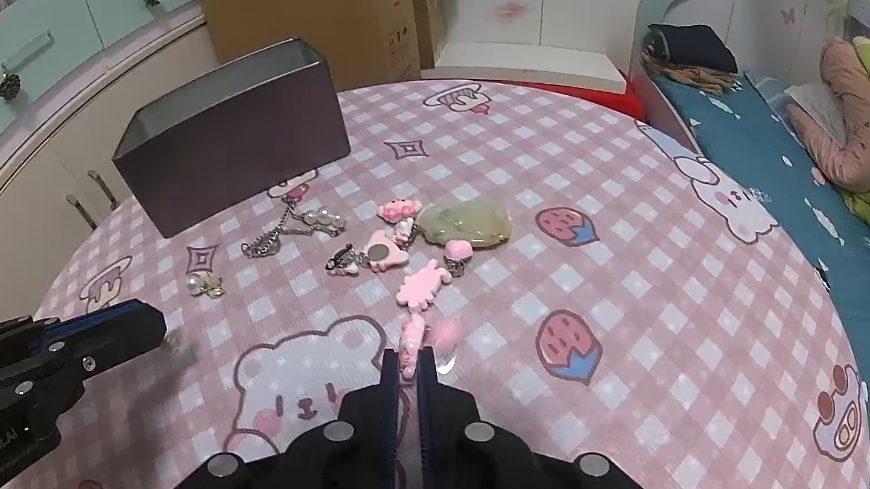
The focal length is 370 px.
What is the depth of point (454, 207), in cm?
18.1
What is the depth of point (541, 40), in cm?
118.2
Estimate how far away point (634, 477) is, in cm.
9.8
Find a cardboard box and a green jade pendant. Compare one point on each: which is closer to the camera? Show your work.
Cardboard box: at (310, 18), depth: about 65.6 cm
Green jade pendant: at (466, 220), depth: about 17.4 cm
Compare the depths: 17.4 < 65.6
Closer: green jade pendant
